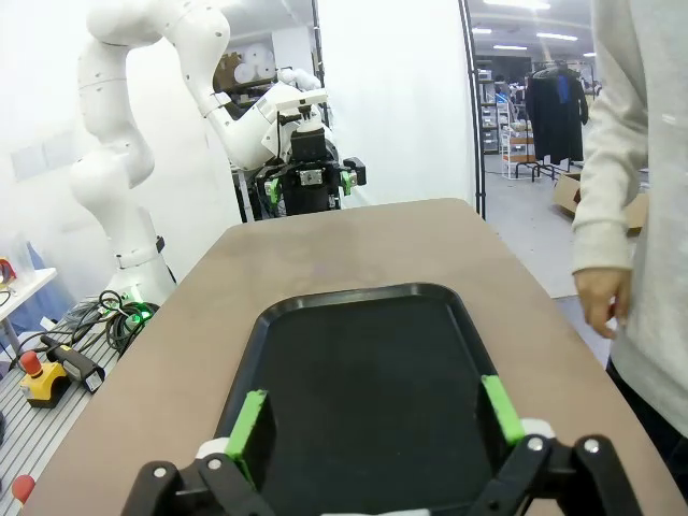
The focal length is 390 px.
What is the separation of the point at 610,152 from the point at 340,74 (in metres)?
2.043

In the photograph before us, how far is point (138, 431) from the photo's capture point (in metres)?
0.344

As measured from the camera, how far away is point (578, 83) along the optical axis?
3.158 m

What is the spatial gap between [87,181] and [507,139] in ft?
15.174

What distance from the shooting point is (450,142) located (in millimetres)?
2172

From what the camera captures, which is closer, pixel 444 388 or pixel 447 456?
pixel 447 456

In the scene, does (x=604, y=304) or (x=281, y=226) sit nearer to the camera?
(x=604, y=304)

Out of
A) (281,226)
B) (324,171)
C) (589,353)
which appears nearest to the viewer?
(589,353)

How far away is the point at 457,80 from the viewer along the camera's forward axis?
1.974m

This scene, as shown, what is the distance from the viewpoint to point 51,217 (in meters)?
1.818

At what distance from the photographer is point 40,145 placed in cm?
164.8

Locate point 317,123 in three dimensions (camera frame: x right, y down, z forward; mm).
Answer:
(-29, -223, 566)

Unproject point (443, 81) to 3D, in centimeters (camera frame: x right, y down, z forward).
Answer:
(60.5, -107.2, 199.2)

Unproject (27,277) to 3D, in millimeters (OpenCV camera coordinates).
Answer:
(-889, 21, 879)

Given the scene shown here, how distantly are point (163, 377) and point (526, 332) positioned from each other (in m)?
0.413

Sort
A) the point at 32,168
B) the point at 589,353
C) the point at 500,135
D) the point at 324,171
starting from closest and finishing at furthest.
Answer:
the point at 589,353
the point at 324,171
the point at 32,168
the point at 500,135

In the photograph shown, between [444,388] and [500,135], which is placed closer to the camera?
[444,388]

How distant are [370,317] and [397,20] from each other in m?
2.027

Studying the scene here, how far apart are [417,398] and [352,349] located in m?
0.104

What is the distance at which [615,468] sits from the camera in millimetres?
68

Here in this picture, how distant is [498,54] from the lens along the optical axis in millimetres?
3965

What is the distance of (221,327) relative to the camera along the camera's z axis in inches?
20.11

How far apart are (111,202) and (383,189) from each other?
187.6 cm
